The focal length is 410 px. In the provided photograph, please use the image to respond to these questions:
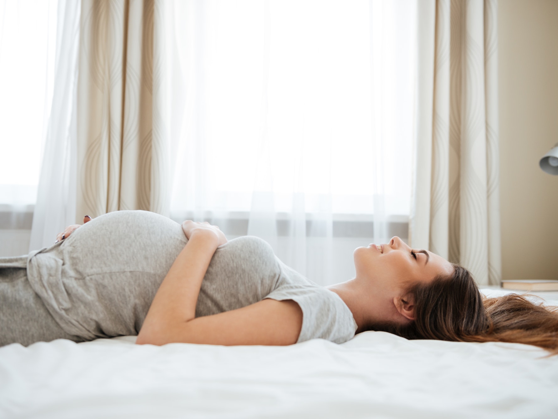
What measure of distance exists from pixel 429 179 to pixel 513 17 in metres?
1.19

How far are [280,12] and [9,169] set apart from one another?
1740 mm

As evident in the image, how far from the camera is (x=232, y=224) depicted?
229cm

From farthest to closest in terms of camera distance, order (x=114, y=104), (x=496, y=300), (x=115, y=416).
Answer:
(x=114, y=104), (x=496, y=300), (x=115, y=416)

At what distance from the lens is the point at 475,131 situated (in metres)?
2.28

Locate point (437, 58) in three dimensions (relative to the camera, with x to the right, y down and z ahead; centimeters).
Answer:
(89, -85, 232)

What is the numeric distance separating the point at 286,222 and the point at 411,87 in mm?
1072

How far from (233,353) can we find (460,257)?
1.90 metres

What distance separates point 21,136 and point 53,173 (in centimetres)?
31

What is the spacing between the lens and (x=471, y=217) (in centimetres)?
224

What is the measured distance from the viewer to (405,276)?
101 centimetres

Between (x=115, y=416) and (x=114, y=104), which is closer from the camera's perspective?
(x=115, y=416)

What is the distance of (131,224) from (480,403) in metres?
0.77

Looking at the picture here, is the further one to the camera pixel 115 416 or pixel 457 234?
pixel 457 234

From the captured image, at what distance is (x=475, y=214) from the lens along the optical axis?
7.35 feet

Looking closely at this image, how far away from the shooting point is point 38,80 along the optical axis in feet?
7.46

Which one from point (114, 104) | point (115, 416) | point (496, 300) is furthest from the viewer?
point (114, 104)

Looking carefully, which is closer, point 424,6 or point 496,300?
point 496,300

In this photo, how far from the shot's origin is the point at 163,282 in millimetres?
840

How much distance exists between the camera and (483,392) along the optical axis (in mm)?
570

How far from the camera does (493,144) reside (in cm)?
231

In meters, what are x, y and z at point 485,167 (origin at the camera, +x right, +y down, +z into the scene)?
(1.14, -0.23, 2.29)

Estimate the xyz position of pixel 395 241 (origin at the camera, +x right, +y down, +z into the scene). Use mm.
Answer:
(306, 84, 1082)
